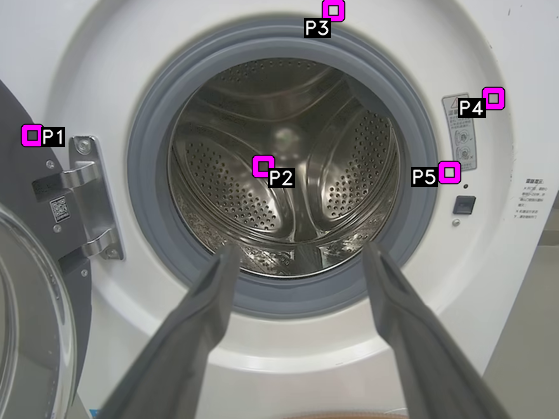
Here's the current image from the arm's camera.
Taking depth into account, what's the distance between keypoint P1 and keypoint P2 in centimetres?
About 46.0 cm.

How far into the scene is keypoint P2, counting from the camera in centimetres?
About 68.5 cm.

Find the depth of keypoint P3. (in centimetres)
About 26.1 cm.

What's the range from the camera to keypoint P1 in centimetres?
About 25.8 cm.

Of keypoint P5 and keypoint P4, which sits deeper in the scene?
Keypoint P5.

